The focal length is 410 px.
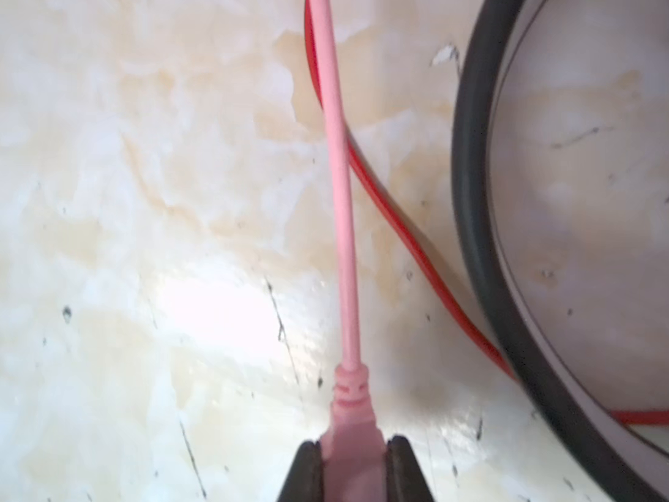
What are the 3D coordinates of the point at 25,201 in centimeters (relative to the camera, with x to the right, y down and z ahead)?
(-10.3, -1.6, 14.3)

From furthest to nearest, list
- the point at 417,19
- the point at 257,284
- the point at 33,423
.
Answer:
the point at 33,423
the point at 257,284
the point at 417,19

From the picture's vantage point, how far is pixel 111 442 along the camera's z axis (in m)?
0.150

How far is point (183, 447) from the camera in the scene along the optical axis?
14.5cm

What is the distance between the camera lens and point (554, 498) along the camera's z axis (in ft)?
0.409

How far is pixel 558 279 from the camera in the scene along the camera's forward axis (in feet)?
0.377

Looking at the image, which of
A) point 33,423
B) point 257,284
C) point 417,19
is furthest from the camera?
point 33,423

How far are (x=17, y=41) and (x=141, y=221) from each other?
0.223ft

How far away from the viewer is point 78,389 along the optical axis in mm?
150

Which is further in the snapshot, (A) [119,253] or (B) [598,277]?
(A) [119,253]

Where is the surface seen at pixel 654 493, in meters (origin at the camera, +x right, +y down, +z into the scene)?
(0.067, 0.047, 0.086)

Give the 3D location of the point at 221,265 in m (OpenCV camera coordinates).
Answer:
(-0.035, 0.004, 0.133)

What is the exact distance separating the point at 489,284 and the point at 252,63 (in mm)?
90

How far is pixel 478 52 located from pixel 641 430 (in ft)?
0.359

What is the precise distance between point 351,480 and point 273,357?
5.7 centimetres

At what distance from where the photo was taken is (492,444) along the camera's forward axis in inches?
4.95

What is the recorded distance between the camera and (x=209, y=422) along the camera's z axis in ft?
0.467

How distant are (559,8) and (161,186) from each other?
12.6 centimetres

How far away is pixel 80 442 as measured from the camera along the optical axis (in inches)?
6.02

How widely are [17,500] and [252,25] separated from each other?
0.178m

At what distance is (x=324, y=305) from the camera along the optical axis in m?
0.129

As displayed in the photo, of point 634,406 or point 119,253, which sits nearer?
point 634,406

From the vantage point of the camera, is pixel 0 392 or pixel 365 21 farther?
pixel 0 392
